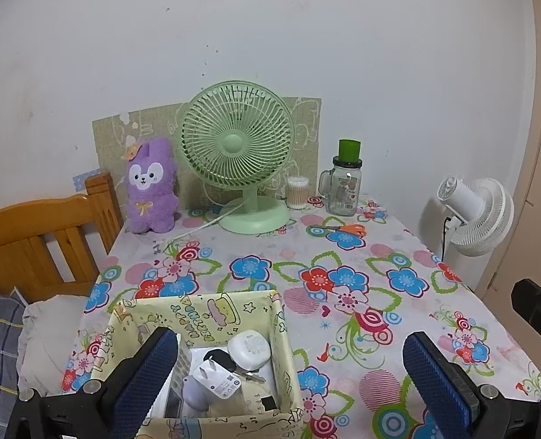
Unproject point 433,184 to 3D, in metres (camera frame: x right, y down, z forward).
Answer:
(0.591, -0.143, 0.864)

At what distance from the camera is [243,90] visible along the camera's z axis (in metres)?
0.437

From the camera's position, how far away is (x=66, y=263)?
68.7 centimetres

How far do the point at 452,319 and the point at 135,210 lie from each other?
2.267 feet

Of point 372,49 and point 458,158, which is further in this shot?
point 458,158

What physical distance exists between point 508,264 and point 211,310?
145.0 centimetres

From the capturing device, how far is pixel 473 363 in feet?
0.875

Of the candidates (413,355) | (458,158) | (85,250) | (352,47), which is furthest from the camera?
(458,158)

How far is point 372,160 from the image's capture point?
2.553 feet

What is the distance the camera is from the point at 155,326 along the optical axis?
0.975 feet

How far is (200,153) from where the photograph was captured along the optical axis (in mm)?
482

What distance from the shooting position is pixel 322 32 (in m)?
0.578

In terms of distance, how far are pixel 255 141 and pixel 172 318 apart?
0.322 metres

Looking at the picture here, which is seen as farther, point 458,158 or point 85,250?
point 458,158

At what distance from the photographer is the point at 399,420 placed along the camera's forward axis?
0.223 meters

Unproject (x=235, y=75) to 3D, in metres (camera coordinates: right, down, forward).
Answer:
(-0.091, -0.359, 0.604)

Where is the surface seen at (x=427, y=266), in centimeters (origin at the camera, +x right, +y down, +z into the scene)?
(31.7, 8.9, 48.0)

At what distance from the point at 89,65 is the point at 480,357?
39.41 inches

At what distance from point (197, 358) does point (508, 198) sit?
96.0 centimetres

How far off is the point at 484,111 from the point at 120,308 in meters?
1.225

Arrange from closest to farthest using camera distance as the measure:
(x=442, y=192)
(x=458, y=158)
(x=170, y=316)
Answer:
(x=170, y=316) < (x=442, y=192) < (x=458, y=158)

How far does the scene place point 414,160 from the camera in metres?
0.803

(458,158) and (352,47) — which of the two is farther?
(458,158)
